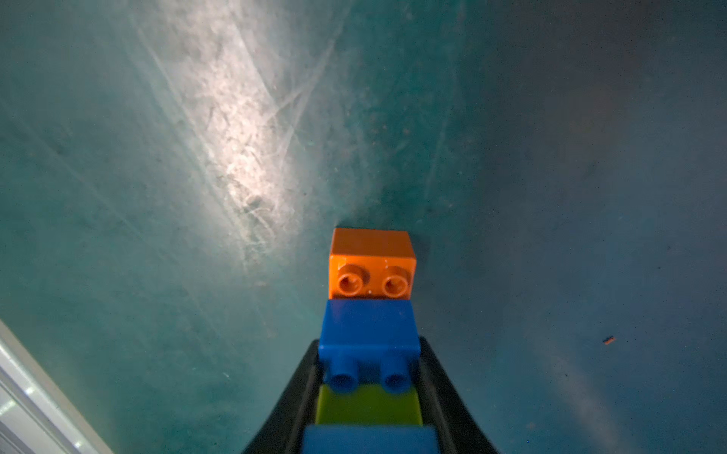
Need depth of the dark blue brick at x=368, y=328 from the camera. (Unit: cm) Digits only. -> 8
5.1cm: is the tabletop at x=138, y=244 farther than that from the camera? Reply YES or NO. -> YES.
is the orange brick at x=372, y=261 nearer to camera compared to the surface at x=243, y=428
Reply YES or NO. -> YES.
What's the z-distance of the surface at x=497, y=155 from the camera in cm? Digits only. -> 10
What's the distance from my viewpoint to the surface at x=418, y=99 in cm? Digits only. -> 9
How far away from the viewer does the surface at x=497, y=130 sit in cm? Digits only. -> 9
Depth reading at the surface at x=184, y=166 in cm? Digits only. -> 10
